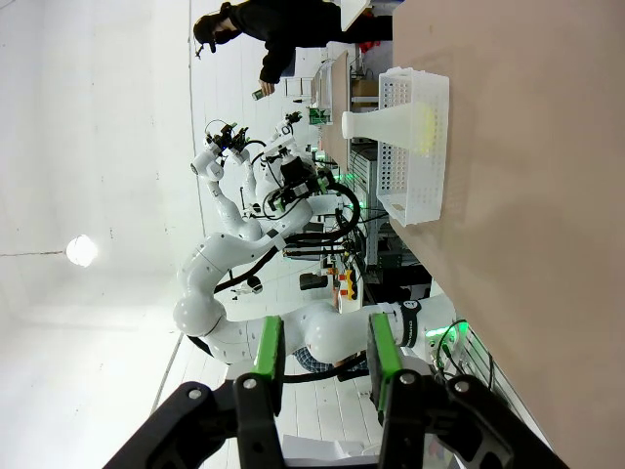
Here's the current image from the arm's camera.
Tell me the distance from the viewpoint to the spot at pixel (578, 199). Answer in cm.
28.6 centimeters
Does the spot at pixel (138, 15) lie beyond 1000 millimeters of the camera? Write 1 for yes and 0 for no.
1
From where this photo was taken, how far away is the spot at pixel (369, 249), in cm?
198.7 centimeters
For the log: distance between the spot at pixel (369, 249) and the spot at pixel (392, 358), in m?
1.896 meters
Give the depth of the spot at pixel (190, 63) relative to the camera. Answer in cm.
367.6 centimeters
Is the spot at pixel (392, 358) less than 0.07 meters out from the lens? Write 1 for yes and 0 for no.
0
